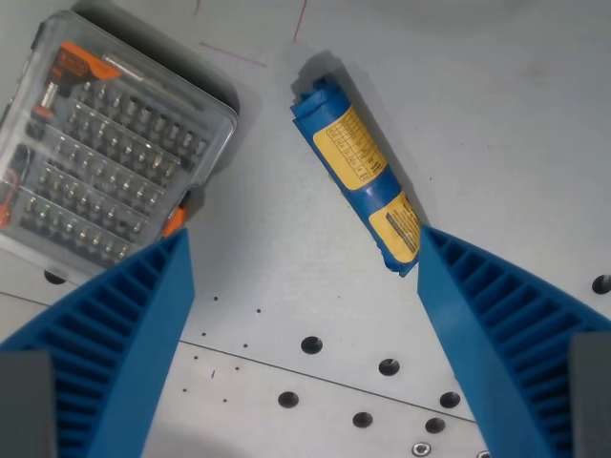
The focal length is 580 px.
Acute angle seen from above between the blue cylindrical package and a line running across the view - 58°
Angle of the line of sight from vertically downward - 24°
